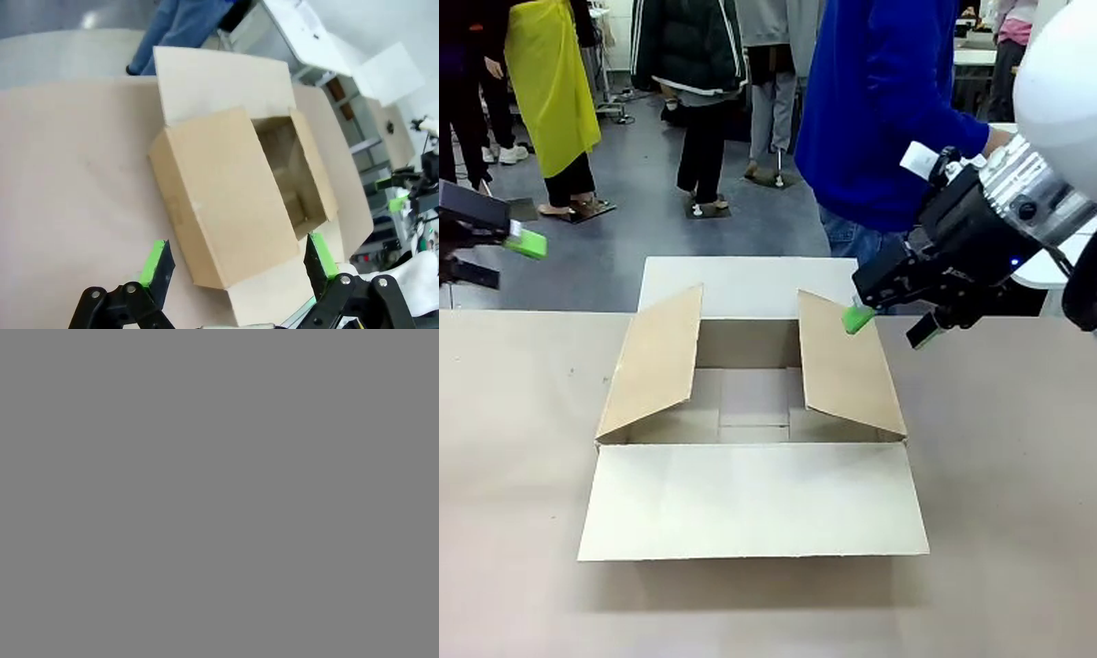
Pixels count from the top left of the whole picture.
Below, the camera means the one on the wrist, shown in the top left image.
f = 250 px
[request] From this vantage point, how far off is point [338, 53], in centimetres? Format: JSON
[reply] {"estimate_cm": 128.0}
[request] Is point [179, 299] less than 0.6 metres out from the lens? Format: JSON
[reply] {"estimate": true}
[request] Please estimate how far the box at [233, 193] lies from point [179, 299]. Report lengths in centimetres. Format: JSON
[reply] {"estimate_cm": 21.3}
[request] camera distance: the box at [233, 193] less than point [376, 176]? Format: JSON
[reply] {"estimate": true}
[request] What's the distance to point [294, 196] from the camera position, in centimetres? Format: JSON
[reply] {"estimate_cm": 60.7}
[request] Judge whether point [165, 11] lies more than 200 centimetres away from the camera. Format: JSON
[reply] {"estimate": false}
